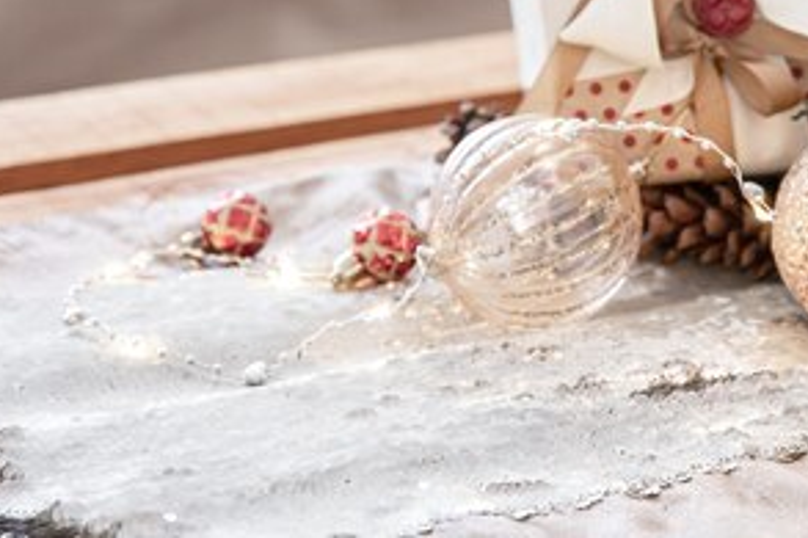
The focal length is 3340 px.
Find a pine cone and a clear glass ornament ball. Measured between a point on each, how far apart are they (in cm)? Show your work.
Pine cone: pixel (707, 227), depth ≈ 128.3 cm
Clear glass ornament ball: pixel (533, 222), depth ≈ 120.0 cm
Gap across the image ≈ 6.6 cm
Depth gap = 128.3 − 120.0 = 8.3 cm
Total distance = √(gap across the image² + depth gap²) = √(6.6² + 8.3²) = 10.6 cm
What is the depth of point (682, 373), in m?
1.18
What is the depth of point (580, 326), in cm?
122.8
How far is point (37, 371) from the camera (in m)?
1.19
